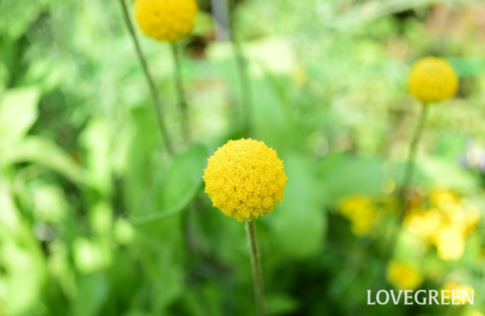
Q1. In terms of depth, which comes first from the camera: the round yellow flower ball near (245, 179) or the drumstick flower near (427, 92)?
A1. round yellow flower ball

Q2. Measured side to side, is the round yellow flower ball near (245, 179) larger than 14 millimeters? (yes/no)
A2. Yes.

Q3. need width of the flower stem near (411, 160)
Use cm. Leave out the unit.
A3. 0.3

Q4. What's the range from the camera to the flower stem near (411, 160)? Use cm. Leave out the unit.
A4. 36.6

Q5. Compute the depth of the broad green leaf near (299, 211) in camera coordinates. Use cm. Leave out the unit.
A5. 40.0

